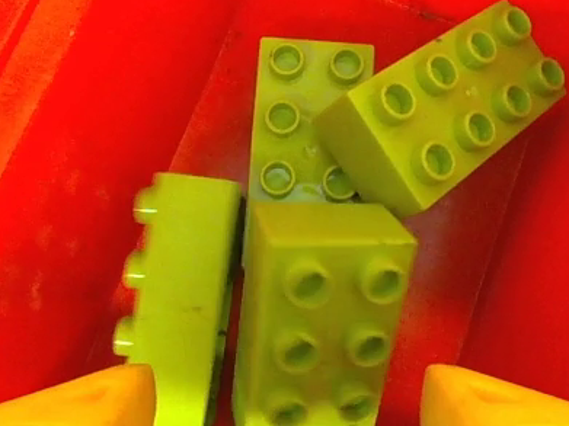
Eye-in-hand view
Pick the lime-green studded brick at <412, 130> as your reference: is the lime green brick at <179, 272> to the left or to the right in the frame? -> left
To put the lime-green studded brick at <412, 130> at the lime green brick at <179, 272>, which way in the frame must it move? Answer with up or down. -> down
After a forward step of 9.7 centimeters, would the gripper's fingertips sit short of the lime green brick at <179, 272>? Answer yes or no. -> no
